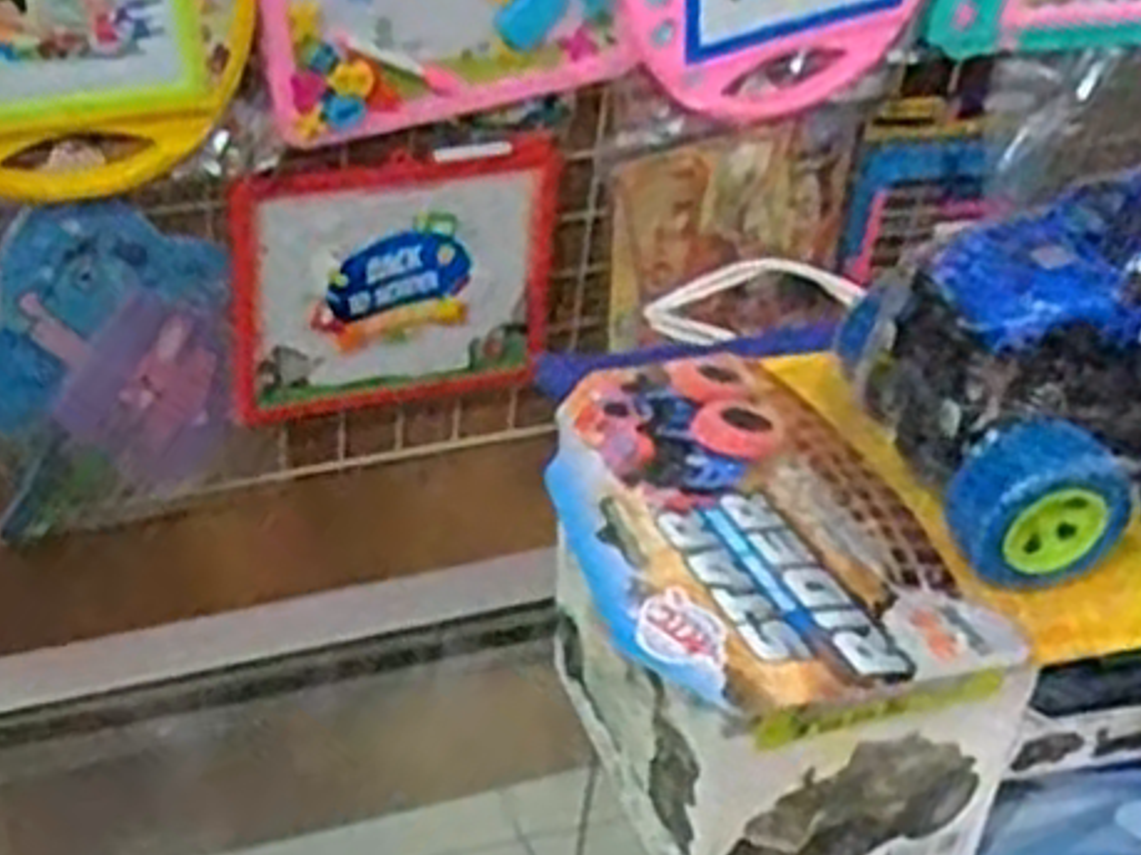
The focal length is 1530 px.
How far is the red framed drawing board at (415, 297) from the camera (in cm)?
132.3
